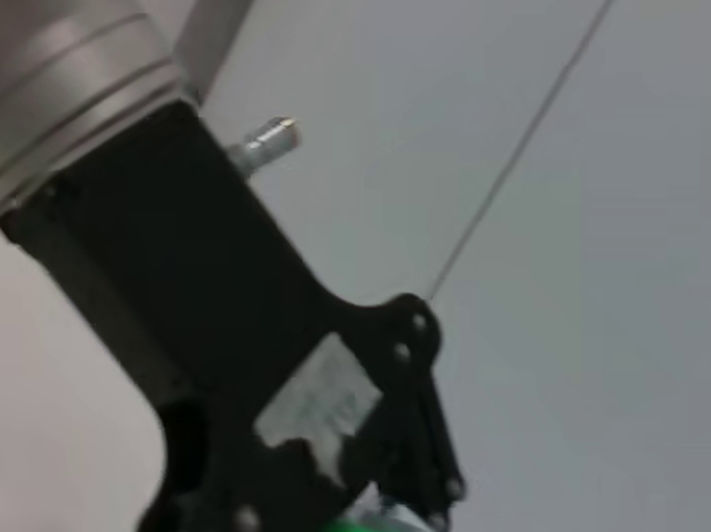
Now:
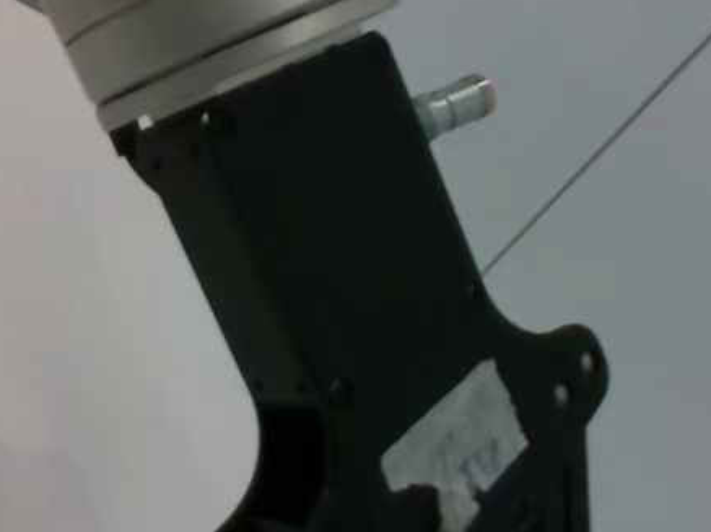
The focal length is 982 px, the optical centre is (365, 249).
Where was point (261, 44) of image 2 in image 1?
[79, 125]
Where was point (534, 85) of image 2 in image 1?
[429, 131]
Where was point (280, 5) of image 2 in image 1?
[86, 92]
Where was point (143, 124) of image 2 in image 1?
[13, 206]
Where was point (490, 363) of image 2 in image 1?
[334, 336]
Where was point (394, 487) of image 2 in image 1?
[270, 444]
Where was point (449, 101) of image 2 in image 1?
[261, 141]
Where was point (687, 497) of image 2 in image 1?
[635, 467]
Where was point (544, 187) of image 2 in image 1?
[456, 220]
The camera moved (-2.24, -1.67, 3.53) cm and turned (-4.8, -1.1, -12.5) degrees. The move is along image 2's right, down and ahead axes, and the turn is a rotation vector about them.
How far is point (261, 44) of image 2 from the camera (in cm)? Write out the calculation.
Match in image 1: (79, 125)
Lens distortion: small
Corrected for the turn = (79, 125) rotated by (4.8, 1.1, 12.5) degrees = (138, -16)
Disparity in x = 138 - 261 = -123 px
Pixels from centre = 138 - 365 = -227 px
Depth = (focal length * move right - pixels from centre * move ahead) / disparity = (982 * (-2.24) - (-227) * 3.53) / (-123) = (-2199.68 - (-801.31)) / (-123) = -1398.37 / (-123) = 11.4 cm
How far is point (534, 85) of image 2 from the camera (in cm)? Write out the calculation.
Match in image 1: (429, 131)
Lens distortion: small
Corrected for the turn = (429, 131) rotated by (4.8, 1.1, 12.5) degrees = (482, 66)
Disparity in x = 482 - 534 = -52 px
Pixels from centre = 482 - 365 = 117 px
Depth = (focal length * move right - pixels from centre * move ahead) / disparity = (982 * (-2.24) - 117 * 3.53) / (-52) = (-2199.68 - 413.01) / (-52) = -2612.69 / (-52) = 50.2 cm
